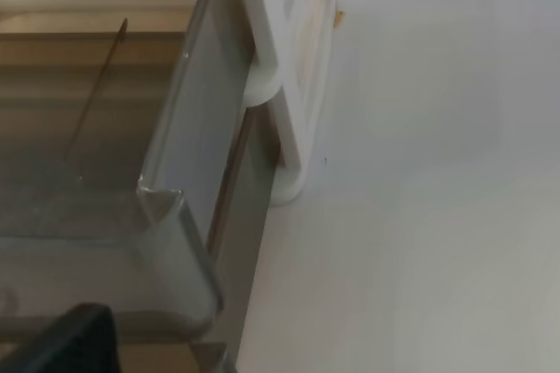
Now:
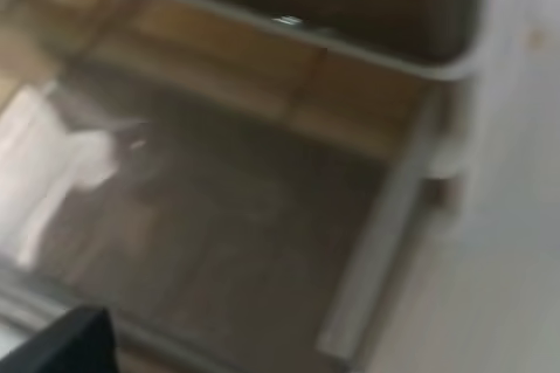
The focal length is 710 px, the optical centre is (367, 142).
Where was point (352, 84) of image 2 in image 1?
[159, 57]
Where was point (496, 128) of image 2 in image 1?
[318, 87]
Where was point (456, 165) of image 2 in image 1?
[273, 82]
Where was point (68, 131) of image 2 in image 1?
out of view
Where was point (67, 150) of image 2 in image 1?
out of view
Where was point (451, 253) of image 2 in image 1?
[306, 205]
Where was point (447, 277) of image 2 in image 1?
[307, 226]
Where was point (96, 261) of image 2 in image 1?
out of view
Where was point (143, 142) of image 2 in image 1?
out of view
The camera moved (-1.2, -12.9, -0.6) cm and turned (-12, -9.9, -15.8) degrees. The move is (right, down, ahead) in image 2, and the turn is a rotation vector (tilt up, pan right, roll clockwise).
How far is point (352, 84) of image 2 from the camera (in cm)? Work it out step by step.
In image 1: (159, 57)
Lens distortion: small
Corrected for the turn = (159, 57) rotated by (12, 9.9, 15.8) degrees = (330, -132)
Parallax in y = -132 - 84 = -216 px
Pixels from centre = -132 - 142 = -274 px
Depth = (focal length · move down - pixels from centre · move ahead) / parallax = (710 · (-12.9) - (-274) · (-0.6)) / (-216) = (-9159 - 164.4) / (-216) = -9323.4 / (-216) = 43.2 cm
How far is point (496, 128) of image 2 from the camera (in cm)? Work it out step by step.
In image 1: (318, 87)
Lens distortion: small
Corrected for the turn = (318, 87) rotated by (12, 9.9, 15.8) degrees = (479, -61)
Parallax in y = -61 - 128 = -189 px
Pixels from centre = -61 - 142 = -203 px
Depth = (focal length · move down - pixels from centre · move ahead) / parallax = (710 · (-12.9) - (-203) · (-0.6)) / (-189) = (-9159 - 121.8) / (-189) = -9280.8 / (-189) = 49.1 cm
